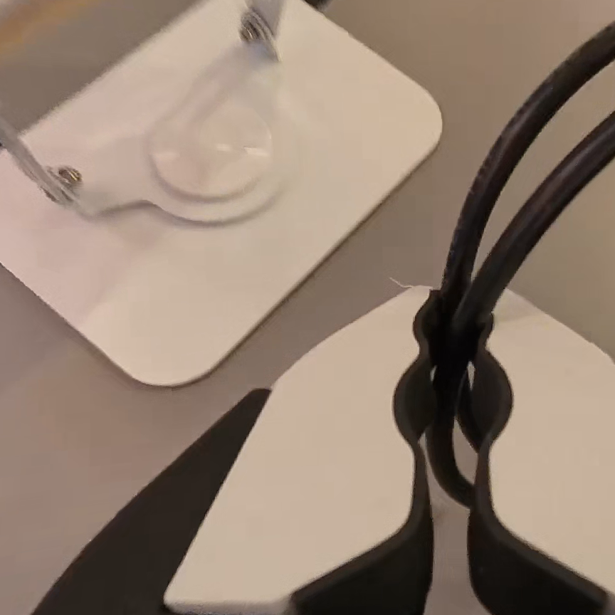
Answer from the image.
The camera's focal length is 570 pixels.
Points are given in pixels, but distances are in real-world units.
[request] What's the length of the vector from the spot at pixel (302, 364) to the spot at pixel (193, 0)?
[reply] ~357 millimetres.
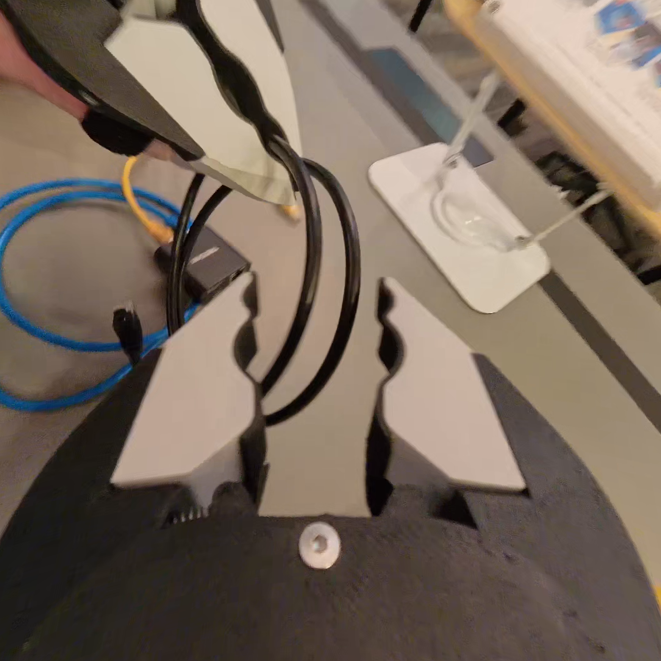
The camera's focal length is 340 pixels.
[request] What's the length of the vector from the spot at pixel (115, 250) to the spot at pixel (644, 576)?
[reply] ~328 millimetres.
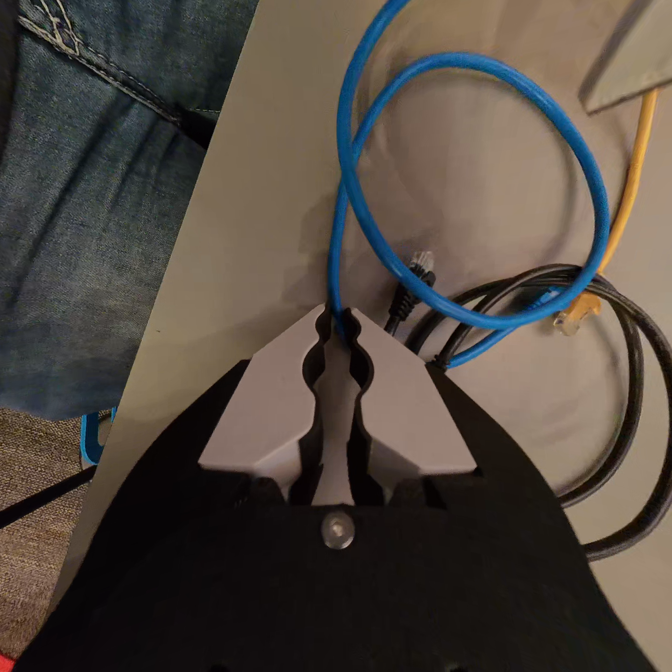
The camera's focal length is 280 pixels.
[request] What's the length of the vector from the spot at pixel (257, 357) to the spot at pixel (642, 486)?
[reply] ~243 millimetres.
